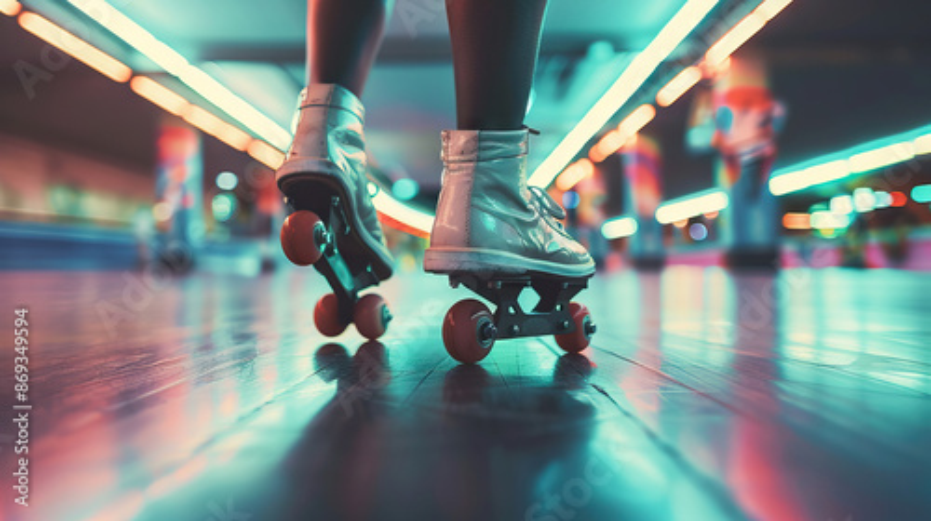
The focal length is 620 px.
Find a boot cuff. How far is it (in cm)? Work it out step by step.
Location: (483, 146)
Edges: (444, 147), (527, 142)
Size in pixels = sqrt((527 - 444)^2 + (147 - 142)^2) = 83 px
True size ≈ 8.4 cm
Depth = focal length * true size / size in pixels = 620 * 8.4 / 83 = 62.7 cm
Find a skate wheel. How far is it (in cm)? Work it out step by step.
Location: (470, 332)
Edges: (468, 361), (470, 298)
Size in pixels = sqrt((470 - 468)^2 + (361 - 298)^2) = 63 px
True size ≈ 6.1 cm
Depth = focal length * true size / size in pixels = 620 * 6.1 / 63 = 60.0 cm
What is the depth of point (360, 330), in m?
0.805
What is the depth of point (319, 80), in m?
0.743
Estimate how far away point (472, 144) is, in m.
0.622
